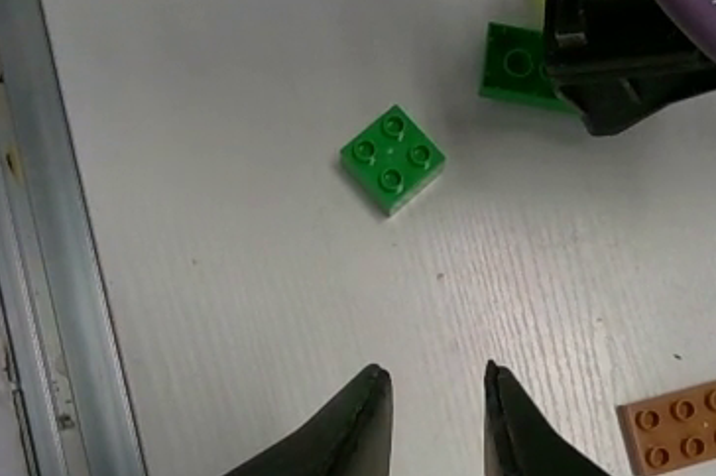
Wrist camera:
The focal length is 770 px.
**Working leftmost-first in the camera view, which should be grasped before the other, the small green brick at [392, 156] or the orange brick at [701, 423]?**
the small green brick

**Starting above the orange brick at [701, 423], does the gripper need to move right in the image to reach the small green brick at [392, 156]?**
no

